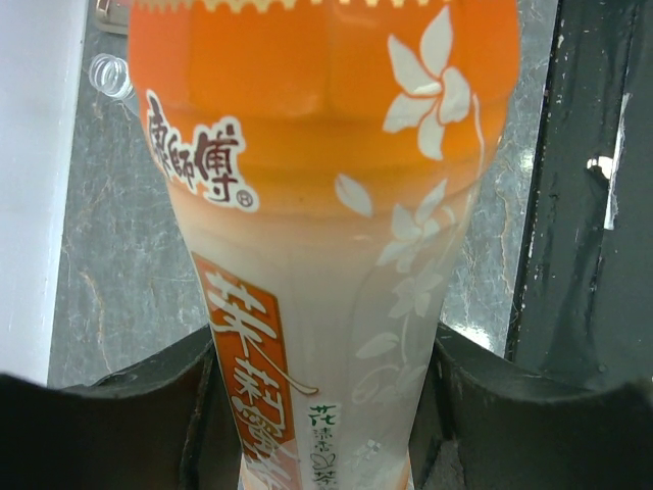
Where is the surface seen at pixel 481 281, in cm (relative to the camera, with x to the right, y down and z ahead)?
(15.5, 3.6, 41.7)

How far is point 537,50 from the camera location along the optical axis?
1.307ft

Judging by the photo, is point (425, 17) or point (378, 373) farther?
point (378, 373)

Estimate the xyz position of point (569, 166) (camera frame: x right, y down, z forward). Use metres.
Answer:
(0.231, -0.077, 0.385)

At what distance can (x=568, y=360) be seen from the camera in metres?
0.381

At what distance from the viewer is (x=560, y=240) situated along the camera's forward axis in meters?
0.388

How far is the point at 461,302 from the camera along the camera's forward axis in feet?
1.392

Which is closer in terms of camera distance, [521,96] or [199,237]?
[199,237]

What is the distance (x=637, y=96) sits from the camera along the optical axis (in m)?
0.362

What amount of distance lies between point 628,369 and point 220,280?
0.426 m

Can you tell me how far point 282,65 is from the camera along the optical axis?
0.042 m

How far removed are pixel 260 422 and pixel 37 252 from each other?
0.748 metres

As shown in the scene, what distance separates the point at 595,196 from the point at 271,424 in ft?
1.308

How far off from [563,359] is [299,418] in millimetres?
386

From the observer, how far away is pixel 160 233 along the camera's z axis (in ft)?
1.932

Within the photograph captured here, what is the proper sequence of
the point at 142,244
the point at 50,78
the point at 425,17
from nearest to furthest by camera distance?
the point at 425,17 → the point at 142,244 → the point at 50,78

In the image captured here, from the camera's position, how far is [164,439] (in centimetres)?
6.7

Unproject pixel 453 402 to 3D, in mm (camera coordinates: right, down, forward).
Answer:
(25, 32, 81)

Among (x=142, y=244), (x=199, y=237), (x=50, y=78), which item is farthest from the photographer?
(x=50, y=78)

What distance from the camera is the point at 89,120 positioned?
65.3cm

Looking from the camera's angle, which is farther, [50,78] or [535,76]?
[50,78]

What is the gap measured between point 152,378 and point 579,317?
409 millimetres

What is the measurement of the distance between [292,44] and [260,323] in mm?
44
